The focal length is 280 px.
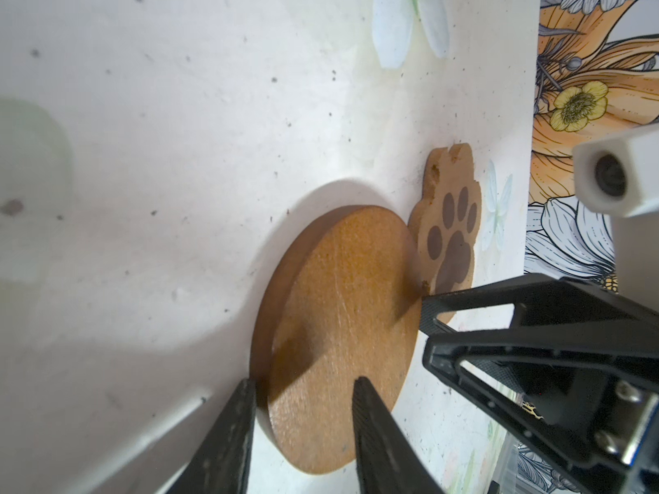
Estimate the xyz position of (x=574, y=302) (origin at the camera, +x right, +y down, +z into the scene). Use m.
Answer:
(0.127, 0.027, 0.158)

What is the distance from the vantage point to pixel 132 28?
0.194 ft

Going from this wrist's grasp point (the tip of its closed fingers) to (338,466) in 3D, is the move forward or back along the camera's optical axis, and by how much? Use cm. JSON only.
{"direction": "forward", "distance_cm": 2.9}

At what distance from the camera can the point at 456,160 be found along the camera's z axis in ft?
0.642

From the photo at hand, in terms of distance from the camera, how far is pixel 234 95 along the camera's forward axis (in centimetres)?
7.9

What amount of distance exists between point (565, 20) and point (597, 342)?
19.05 inches

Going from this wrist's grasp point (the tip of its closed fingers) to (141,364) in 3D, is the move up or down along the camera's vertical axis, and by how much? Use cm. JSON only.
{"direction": "up", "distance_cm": 2.0}

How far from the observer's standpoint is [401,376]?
0.160 m

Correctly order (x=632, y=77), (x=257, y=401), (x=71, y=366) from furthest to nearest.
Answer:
(x=632, y=77) → (x=257, y=401) → (x=71, y=366)

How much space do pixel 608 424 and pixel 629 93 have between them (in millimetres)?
462

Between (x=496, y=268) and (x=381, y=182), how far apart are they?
26.3cm

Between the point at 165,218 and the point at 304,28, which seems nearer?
the point at 165,218

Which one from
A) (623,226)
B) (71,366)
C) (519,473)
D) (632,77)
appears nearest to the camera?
(71,366)

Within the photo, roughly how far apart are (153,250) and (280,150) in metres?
0.050

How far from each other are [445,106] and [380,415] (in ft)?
0.602

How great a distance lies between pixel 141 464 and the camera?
2.79 inches

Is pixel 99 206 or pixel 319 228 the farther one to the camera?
pixel 319 228

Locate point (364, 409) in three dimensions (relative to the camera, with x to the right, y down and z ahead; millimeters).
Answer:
(9, 43, 81)

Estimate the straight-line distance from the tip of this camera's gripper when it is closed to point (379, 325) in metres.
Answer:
0.051

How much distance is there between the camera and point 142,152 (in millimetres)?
64

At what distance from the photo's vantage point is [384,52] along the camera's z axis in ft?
0.433

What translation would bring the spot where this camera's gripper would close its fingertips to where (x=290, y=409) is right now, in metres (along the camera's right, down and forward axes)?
(-0.005, 0.005, 0.002)

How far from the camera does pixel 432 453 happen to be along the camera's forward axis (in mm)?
249

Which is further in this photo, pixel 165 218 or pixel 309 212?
pixel 309 212

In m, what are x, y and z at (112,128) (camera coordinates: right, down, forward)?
(-0.050, -0.026, 0.059)

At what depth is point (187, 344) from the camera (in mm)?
76

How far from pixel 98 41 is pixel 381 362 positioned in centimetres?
14.7
